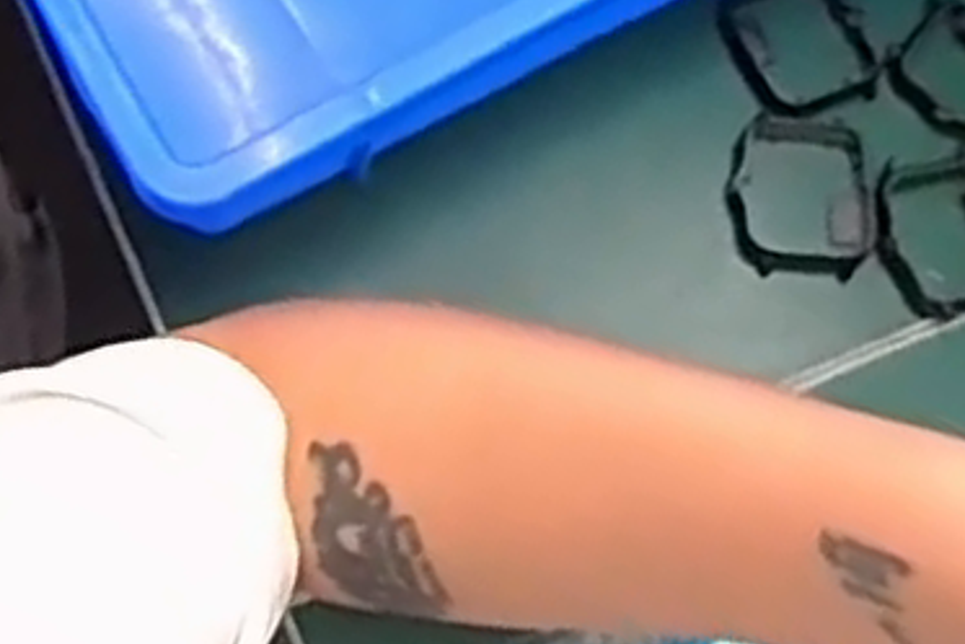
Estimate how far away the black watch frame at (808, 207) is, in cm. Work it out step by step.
Edge pixels: (799, 117), (799, 274)
Actual size ≈ 4.5 cm
Size in pixels = 274 - 117 = 157 px
Focal length ≈ 1700 px
Depth = focal length × actual size / size in pixels = 1700 × 4.5 / 157 = 48.7 cm
